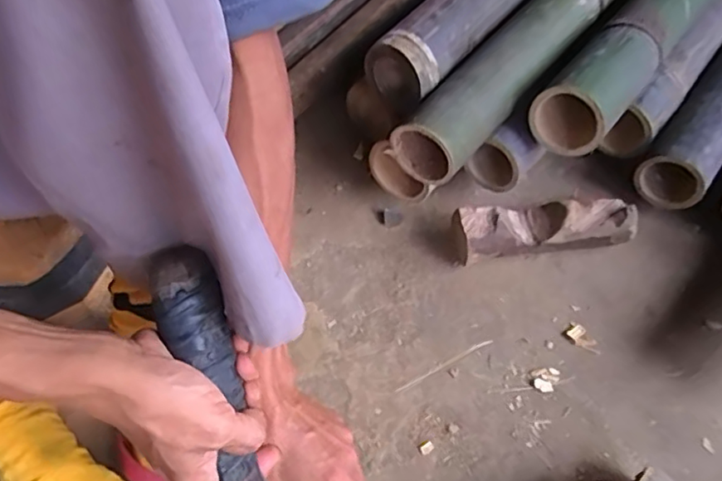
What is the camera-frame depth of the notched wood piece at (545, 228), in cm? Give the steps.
Edge pixels: (455, 238), (638, 214)
Real span across the view ≈ 18.0 cm
Span in pixels = √((638 - 455)² + (238 - 214)²) = 185 px
Focal length ≈ 590 px
Depth = focal length × real span / span in pixels = 590 × 18.0 / 185 = 57.4 cm
